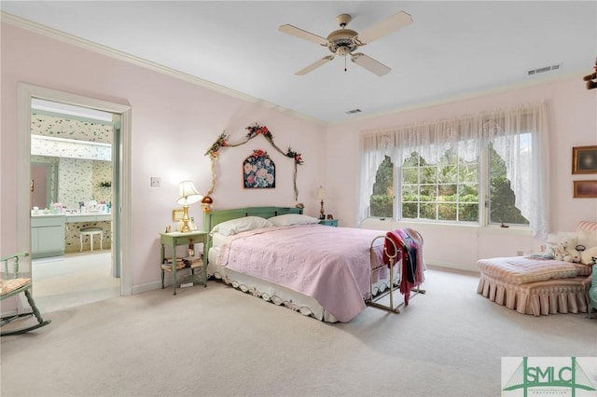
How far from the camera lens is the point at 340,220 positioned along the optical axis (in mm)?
5992

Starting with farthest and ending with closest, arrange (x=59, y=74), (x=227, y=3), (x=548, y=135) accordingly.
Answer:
(x=548, y=135), (x=59, y=74), (x=227, y=3)

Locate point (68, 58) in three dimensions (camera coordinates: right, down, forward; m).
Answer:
(-2.37, -1.45, 2.92)

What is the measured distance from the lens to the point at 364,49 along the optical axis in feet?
10.2

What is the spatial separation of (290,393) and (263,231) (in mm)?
2409

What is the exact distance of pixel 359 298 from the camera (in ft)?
8.52

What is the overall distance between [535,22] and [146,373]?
425 cm

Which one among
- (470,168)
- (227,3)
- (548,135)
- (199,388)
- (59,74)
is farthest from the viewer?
(470,168)

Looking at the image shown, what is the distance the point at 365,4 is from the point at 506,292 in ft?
10.4

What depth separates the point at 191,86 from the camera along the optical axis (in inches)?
154

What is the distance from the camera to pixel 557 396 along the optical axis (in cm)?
156

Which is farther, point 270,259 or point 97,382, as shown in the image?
point 270,259

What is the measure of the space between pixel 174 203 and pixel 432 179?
13.7 ft

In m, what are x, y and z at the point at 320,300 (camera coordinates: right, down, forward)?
(0.20, 0.91, 2.53)

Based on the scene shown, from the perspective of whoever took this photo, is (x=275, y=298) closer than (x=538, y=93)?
Yes

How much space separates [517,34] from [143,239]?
460cm

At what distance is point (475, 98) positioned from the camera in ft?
14.4

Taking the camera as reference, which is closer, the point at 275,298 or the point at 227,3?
the point at 227,3

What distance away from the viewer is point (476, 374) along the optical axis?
6.14 ft

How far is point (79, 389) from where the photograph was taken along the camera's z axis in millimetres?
1720

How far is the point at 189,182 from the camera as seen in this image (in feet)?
12.2

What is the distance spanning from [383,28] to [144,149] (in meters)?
2.94

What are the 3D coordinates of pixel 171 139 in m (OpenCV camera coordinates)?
(-1.67, -0.78, 3.71)
